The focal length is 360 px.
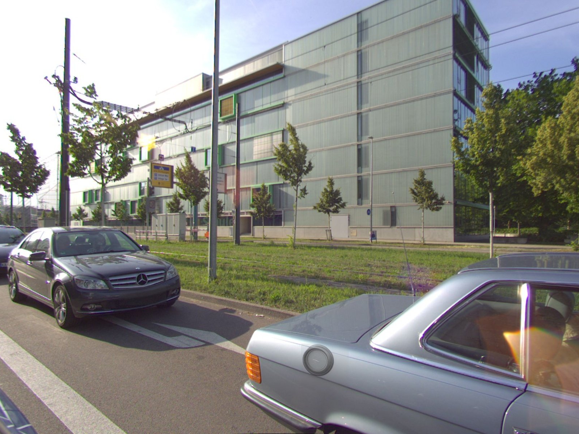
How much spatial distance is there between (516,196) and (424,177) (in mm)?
9787

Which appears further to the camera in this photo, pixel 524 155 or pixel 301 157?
pixel 301 157

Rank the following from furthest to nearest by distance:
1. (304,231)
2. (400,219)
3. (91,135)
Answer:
(304,231), (400,219), (91,135)

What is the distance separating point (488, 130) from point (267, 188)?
38.5 metres

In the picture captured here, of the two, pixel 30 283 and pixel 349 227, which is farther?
pixel 349 227

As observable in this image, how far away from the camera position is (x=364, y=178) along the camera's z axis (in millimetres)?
41519

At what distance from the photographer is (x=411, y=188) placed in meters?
31.4

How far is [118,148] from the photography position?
474 inches

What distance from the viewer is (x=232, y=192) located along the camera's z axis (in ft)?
184

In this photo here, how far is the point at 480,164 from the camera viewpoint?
45.5 ft

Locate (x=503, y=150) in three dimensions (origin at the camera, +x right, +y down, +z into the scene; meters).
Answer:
(7.70, -2.33, 13.16)

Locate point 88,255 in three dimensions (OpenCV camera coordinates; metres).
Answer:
(-3.82, 0.71, 6.78)

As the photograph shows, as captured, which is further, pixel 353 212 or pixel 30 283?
pixel 353 212

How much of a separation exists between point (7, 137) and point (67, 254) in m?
17.1

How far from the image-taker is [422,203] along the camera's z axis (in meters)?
31.8

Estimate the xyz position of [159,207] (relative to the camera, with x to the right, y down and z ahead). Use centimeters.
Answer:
(-2563, -189, 7027)

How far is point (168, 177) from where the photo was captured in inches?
1433

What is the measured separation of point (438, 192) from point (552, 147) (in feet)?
44.3

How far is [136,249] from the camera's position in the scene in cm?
678

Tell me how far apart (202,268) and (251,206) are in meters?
32.8

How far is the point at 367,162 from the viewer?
4133cm

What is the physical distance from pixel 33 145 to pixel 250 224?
38675 mm

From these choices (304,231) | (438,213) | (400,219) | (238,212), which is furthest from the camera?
(304,231)
